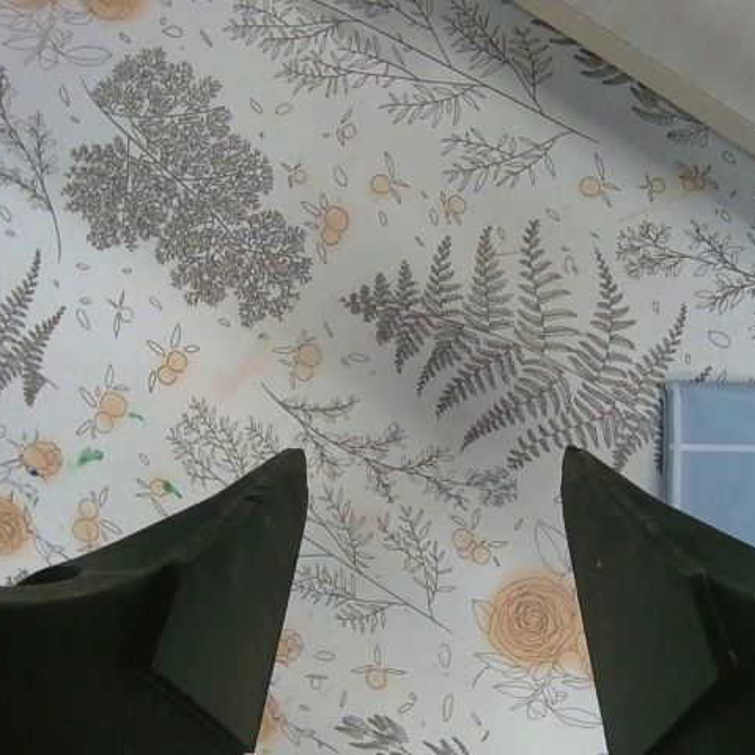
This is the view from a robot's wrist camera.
Prompt: What is the lateral distance, with direction, from the gripper tips to the floral cloth at pixel [401, 239], in mm?
Response: left by 15 millimetres

Prompt: How far past the fingertips, in the pointing direction, is the floral cloth at pixel [401, 239]?
1: 95 millimetres
2: 136 millimetres
Response: 2

